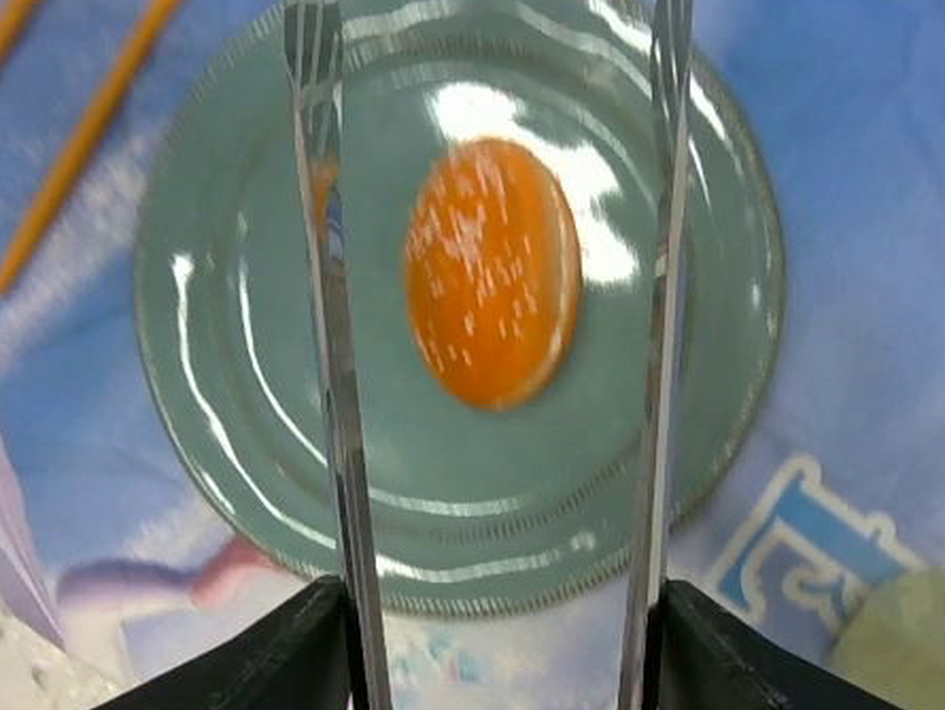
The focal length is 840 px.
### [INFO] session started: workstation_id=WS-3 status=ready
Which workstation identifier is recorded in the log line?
The recorded workstation identifier is WS-3.

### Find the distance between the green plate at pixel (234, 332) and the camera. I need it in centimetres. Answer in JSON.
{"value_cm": 30.1}

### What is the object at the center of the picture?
An orange-brown bun, possibly a toy

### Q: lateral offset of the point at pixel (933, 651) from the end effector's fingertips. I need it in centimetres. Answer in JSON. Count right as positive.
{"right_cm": 11.8}

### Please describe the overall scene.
A green plate holding an orange-brown bun with pale flecks rests on a patterned, mostly blue cloth. The two fingers of a gripper extend over the plate, one on each side of the bun. Thin orange sticks lie at the upper left, and part of a rounded, pale green object is visible at the lower right.

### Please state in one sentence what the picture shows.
The picture shows a gripper positioned above a green plate with a single bun on it, set on a patterned blue cloth.

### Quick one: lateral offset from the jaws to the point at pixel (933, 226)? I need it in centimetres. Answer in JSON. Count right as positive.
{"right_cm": 14.1}

